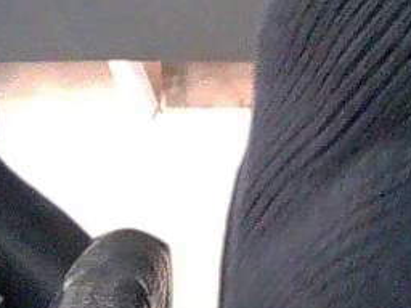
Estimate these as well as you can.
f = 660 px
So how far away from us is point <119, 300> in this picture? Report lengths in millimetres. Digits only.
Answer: 71
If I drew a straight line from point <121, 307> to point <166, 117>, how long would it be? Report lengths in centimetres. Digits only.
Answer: 103.6
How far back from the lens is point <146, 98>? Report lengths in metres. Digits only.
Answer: 1.055
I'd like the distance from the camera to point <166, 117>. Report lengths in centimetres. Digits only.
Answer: 110.2
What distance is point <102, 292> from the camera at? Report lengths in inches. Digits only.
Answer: 2.8
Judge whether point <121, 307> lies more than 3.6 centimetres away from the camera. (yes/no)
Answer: yes
